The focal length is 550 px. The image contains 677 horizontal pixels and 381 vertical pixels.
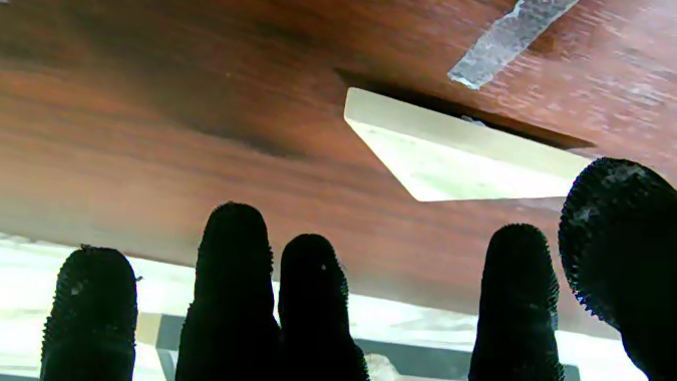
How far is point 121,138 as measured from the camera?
0.583ft

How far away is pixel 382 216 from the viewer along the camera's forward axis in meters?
0.221

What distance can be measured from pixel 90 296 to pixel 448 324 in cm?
40.2

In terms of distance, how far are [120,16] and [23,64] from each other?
44 millimetres

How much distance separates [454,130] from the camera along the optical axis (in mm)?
126

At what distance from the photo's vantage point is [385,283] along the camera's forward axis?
0.382 m

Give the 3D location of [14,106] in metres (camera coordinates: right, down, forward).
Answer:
(-0.097, -0.025, 0.164)

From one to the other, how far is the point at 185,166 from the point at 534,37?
13.5cm

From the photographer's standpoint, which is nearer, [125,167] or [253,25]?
[253,25]

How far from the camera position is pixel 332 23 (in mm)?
103

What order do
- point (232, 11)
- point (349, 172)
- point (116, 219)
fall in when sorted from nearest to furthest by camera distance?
point (232, 11)
point (349, 172)
point (116, 219)

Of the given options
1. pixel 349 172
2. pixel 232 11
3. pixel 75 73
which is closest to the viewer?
pixel 232 11

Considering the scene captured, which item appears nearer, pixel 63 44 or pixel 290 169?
pixel 63 44

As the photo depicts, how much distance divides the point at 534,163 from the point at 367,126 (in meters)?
0.043

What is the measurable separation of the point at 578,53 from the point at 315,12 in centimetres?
4.9

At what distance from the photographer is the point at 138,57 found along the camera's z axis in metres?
0.125

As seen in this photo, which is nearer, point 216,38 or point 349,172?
point 216,38

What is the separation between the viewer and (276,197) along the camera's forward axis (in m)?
0.217

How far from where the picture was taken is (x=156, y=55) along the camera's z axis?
0.123m

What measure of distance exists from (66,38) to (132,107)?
0.033 metres

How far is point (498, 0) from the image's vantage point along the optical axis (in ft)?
0.295

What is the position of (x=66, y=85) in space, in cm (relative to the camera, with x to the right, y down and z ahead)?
(-7.2, -2.8, 14.5)

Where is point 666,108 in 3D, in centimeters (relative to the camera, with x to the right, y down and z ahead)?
(6.9, -1.7, 11.5)
